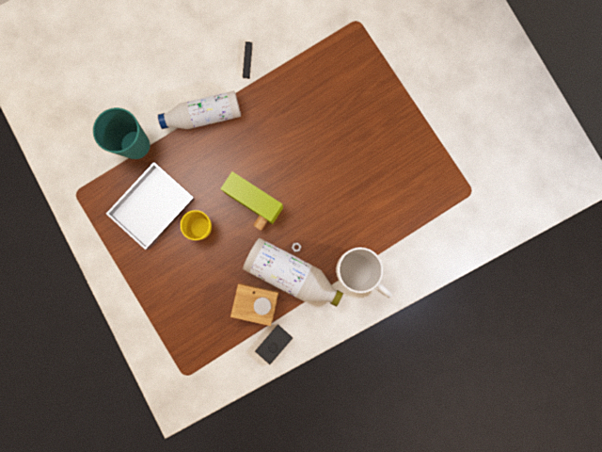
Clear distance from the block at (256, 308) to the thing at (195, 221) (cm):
10.8
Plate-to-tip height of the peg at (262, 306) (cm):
2.7
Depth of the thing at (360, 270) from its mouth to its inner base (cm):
9.8
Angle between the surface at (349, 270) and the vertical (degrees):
90
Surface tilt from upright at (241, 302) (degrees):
90
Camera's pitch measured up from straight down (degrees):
5
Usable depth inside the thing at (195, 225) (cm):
5.1
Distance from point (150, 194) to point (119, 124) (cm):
14.4
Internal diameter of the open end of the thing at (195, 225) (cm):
5.2
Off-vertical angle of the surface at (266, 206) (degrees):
90
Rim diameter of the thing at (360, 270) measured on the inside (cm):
7.4
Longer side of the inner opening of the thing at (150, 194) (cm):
12.9
